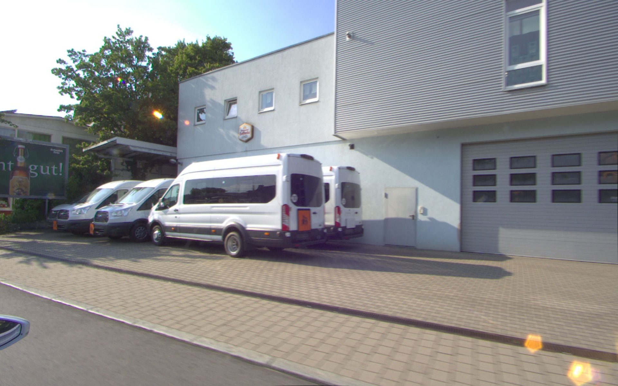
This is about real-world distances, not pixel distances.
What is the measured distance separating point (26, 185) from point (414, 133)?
18.4 m

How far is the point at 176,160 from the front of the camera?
18.0 meters

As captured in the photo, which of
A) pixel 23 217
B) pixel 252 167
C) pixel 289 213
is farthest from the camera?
pixel 23 217

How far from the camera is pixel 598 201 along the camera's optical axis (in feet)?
28.7

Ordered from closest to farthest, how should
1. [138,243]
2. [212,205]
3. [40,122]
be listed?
1. [212,205]
2. [138,243]
3. [40,122]

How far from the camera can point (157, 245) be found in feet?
34.6

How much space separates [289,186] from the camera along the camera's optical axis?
7876 mm

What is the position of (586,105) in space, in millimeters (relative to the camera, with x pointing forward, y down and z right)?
(7936, -2266, 6974)

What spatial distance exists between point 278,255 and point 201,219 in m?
2.55

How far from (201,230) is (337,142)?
646cm

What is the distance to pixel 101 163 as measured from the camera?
18.2 metres

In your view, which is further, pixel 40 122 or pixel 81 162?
pixel 40 122

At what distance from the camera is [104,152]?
18.1 meters

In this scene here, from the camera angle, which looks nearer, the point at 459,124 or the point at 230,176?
the point at 230,176

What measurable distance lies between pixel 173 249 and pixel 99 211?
3.84 m

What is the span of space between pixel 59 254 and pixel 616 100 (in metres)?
15.0

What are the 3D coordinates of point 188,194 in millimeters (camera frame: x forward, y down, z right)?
(9778, -147, -3729)

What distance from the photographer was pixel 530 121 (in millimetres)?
9439

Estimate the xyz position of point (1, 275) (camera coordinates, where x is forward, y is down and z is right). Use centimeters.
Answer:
(623, 145, -607)

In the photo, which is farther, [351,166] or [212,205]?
[351,166]

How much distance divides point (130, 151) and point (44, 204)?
4953 mm

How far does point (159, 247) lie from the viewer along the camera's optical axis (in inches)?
400

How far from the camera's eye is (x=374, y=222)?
1198 centimetres
